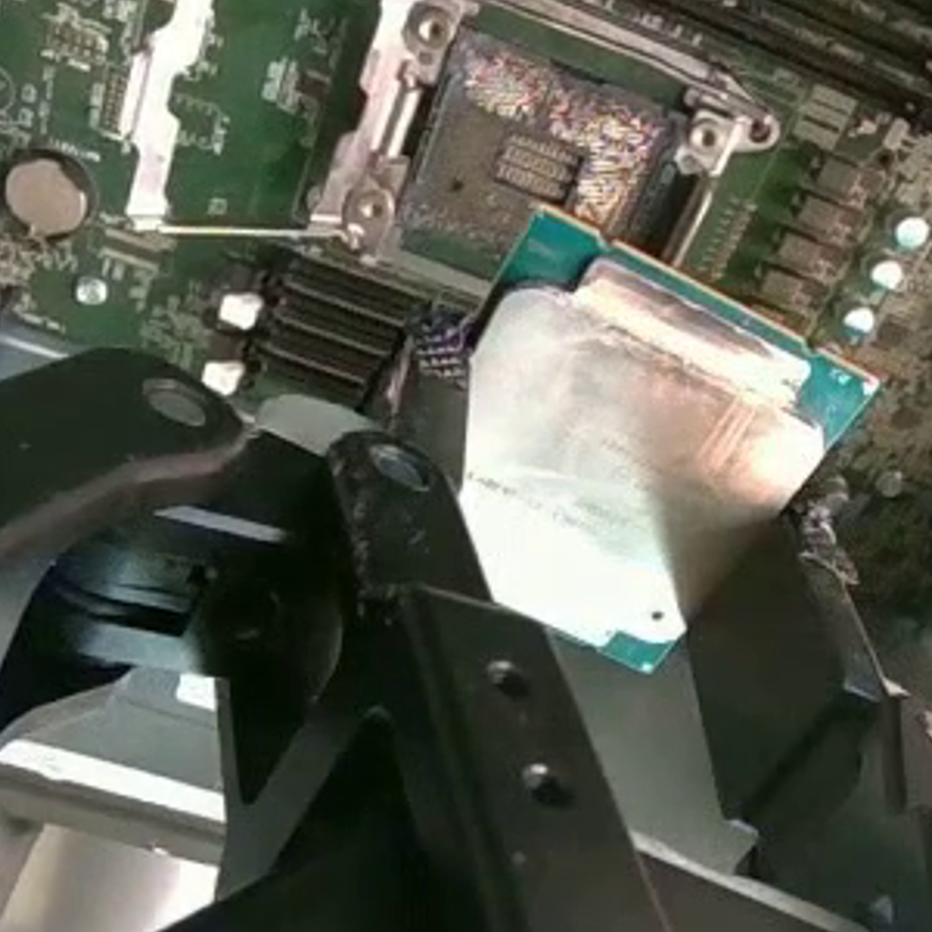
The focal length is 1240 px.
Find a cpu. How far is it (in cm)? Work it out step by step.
Location: (638, 445)
Edge pixels: (468, 371), (752, 524)
Span in the image = sqrt((752 - 468)**2 + (524 - 371)**2) = 323 px
True span ~ 3.9 cm
Depth = focal length * true span / span in the image = 1240 * 3.9 / 323 = 15.0 cm
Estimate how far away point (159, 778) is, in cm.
22.4
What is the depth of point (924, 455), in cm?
35.2
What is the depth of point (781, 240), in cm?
31.1
